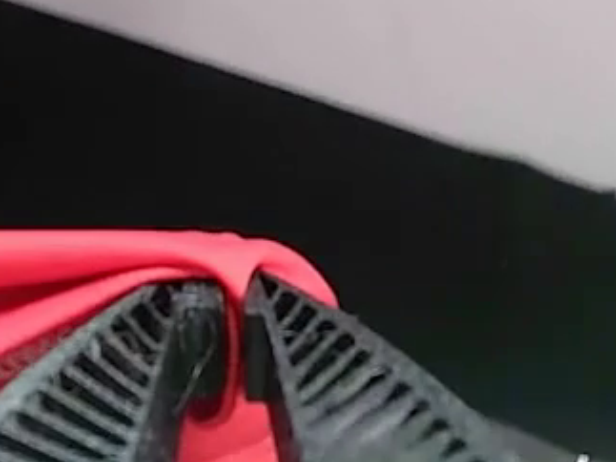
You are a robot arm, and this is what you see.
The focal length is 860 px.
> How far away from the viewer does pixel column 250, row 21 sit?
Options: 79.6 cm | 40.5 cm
40.5 cm
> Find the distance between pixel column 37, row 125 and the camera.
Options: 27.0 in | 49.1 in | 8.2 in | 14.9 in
14.9 in
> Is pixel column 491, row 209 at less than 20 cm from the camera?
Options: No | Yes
No
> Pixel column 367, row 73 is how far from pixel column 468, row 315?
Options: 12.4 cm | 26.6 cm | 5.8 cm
12.4 cm
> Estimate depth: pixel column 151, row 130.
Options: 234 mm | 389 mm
389 mm
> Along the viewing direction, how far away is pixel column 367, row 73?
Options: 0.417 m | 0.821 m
0.417 m
